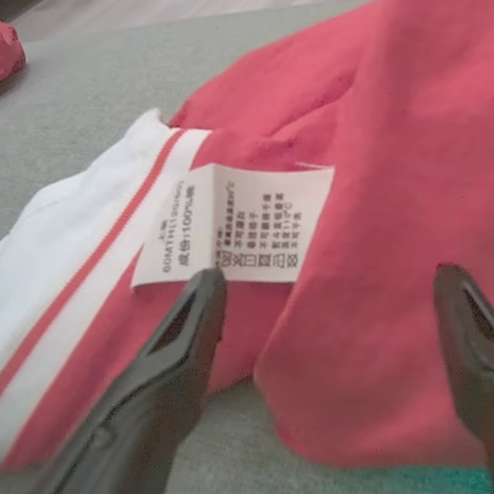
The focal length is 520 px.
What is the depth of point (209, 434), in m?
0.129
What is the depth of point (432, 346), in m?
0.103
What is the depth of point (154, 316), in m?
0.128
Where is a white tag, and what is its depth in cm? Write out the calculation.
Pixel: (234, 224)
Edges: (231, 168), (234, 280)
Size in pixels = sqrt((234 - 231)^2 + (280 - 168)^2) = 112 px
True size: about 2.6 cm
Distance = focal length * true size / size in pixels = 520 * 2.6 / 112 = 12.1 cm
